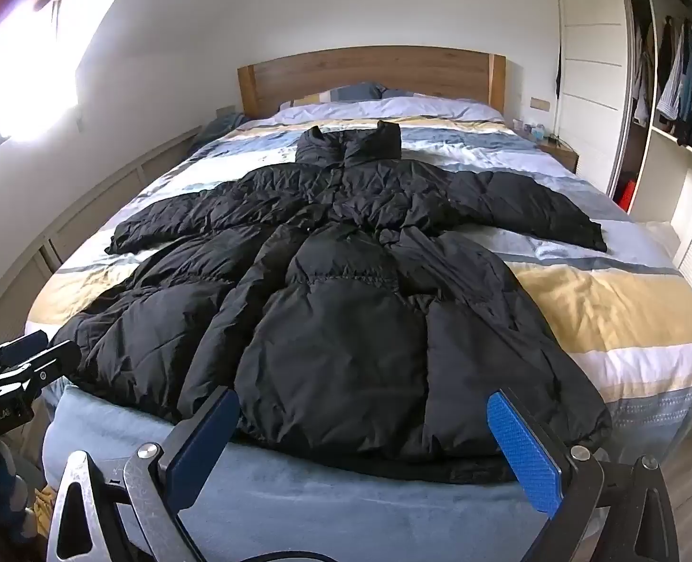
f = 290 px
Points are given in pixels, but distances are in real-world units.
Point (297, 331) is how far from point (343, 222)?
About 227 millimeters apart.
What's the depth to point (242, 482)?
I'd estimate 191 millimeters.
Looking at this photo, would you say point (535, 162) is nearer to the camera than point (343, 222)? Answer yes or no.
no
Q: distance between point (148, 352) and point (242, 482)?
Just about 153 millimeters.
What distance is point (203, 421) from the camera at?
It's about 79 millimeters away.
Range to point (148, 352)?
Point (148, 352) sits about 235 millimeters away.
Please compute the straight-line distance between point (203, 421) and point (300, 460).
My estimate is 167 millimeters.
